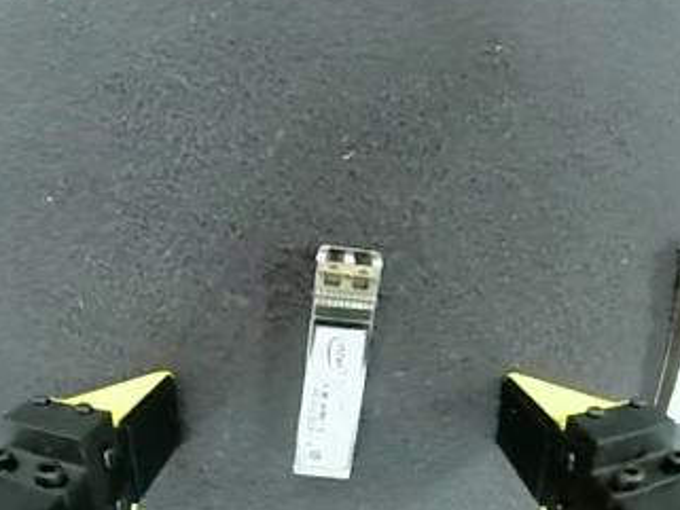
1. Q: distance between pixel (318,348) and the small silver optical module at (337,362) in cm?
0.5 centimeters
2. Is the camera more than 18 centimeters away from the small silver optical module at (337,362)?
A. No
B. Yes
A
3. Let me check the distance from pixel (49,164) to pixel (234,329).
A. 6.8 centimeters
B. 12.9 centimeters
A
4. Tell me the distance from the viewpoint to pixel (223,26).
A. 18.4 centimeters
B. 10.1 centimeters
B
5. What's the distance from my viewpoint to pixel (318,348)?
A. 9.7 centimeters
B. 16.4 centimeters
A
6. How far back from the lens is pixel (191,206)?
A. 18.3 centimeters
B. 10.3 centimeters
B
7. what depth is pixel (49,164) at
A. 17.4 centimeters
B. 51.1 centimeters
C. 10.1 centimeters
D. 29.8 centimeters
C
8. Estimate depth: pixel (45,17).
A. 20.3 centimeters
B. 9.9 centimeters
B
